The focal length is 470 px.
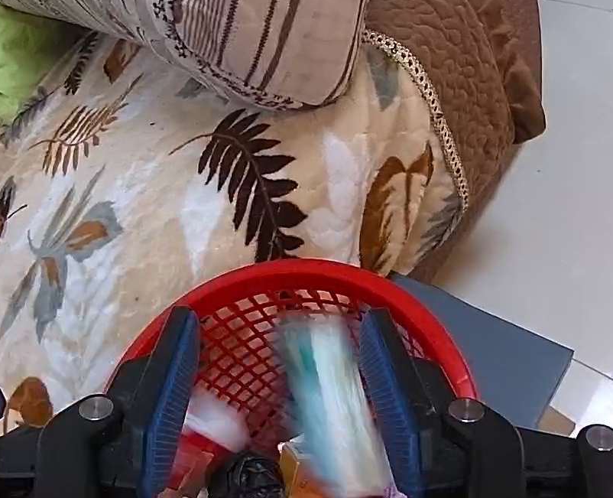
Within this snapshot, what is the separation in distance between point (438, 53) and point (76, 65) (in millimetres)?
571

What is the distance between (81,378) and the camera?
0.954 feet

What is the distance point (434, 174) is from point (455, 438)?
35.2 cm

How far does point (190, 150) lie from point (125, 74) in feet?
0.884

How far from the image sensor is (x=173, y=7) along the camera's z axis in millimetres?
232

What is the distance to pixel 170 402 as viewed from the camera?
3.68 inches

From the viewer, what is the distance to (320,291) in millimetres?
258

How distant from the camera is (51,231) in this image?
400mm

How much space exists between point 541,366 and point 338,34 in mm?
294

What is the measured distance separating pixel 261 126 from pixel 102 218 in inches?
6.11

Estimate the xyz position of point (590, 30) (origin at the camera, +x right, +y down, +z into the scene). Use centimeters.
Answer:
(63.7, -45.4, 81.3)

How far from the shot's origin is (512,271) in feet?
2.099

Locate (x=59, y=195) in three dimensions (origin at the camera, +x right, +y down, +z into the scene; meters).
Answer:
(-0.254, -0.050, 0.434)

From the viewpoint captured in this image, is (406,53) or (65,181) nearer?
(406,53)

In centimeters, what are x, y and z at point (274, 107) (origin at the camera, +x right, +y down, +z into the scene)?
(-2.2, -9.9, 32.0)

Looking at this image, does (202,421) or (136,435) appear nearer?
(136,435)

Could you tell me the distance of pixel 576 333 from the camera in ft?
1.811

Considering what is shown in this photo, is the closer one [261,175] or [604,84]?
[261,175]

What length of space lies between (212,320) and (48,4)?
57.8cm

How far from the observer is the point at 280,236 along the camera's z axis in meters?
0.322

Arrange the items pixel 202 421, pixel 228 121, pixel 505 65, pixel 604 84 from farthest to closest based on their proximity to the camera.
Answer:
pixel 604 84 → pixel 505 65 → pixel 228 121 → pixel 202 421

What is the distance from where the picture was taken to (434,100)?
14.64 inches

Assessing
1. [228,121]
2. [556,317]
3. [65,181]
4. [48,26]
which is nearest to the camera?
[228,121]
